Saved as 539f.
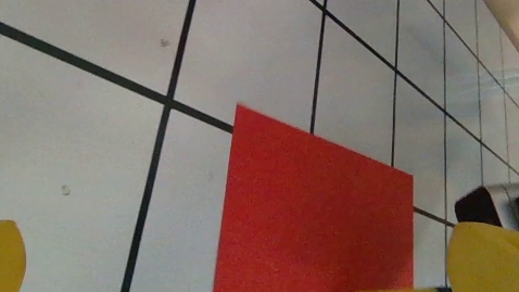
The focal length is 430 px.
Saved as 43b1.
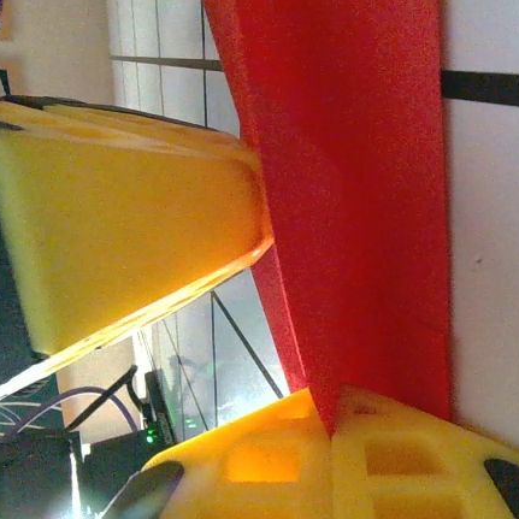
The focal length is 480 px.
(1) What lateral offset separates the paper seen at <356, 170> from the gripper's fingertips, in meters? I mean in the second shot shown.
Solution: 0.004 metres right.
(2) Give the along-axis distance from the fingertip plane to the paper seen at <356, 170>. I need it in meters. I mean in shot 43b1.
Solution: 0.010 metres.
